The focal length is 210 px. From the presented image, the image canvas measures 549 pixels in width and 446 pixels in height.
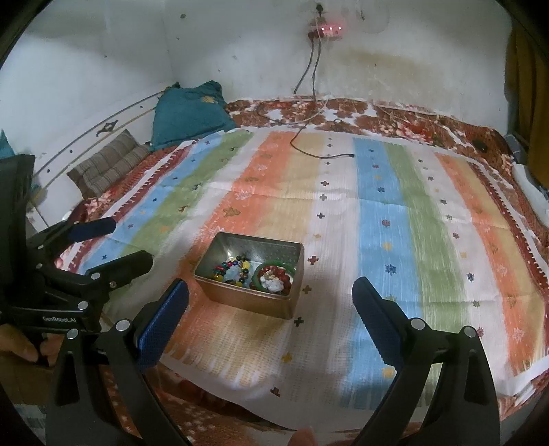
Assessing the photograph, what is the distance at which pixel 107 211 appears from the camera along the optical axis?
0.513 meters

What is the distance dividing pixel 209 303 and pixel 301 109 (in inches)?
36.42

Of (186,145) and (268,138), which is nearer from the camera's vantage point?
(268,138)

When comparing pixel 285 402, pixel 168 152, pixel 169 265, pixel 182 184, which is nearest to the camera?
pixel 285 402

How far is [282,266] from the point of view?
33.0 cm

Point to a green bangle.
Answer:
[273, 268]

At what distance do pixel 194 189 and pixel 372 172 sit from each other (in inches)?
19.08

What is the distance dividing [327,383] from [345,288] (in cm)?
14.6

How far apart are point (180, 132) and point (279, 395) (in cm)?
97.3

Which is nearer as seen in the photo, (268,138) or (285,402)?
(285,402)

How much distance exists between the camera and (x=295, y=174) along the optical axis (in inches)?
21.14

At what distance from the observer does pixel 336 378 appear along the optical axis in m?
0.198

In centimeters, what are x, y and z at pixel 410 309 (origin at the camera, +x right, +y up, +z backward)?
(20.6, -12.8, -25.1)

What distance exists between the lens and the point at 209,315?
0.286 meters

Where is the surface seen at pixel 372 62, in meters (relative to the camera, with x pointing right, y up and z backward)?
(0.474, 0.782, -0.706)

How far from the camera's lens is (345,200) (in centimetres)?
43.9

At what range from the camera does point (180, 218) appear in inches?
17.89

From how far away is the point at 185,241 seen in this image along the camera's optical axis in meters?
0.396
